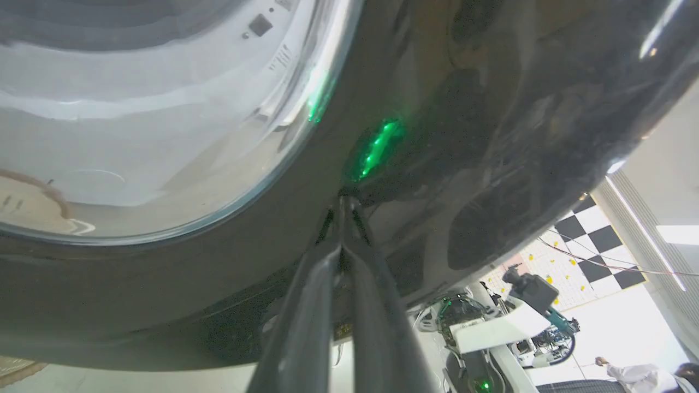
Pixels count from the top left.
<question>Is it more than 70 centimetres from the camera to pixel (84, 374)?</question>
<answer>no</answer>
